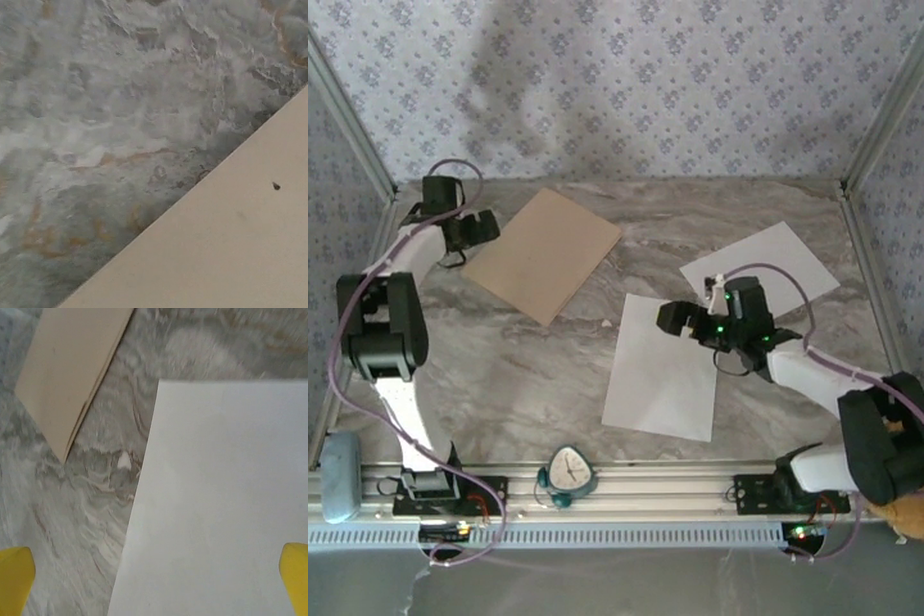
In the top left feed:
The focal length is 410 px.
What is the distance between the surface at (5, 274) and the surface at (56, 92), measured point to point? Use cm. 8
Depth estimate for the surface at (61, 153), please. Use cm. 18
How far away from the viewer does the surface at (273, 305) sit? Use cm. 18
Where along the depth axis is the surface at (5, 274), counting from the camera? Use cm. 17
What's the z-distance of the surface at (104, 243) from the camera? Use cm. 18
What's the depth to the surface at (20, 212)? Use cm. 18
